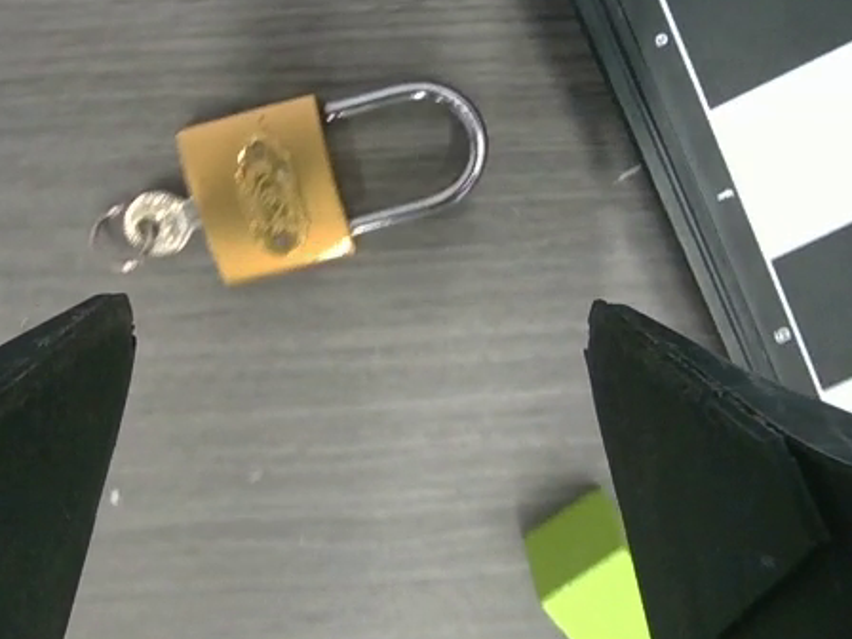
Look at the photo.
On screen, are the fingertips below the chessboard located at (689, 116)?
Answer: Yes.
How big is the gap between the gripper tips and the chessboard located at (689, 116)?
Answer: 79 mm.
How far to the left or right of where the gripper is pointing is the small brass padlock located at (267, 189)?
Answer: Left 19 mm.
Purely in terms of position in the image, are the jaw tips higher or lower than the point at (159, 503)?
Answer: Higher.
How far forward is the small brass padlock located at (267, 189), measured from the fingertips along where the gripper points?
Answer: 37 mm.
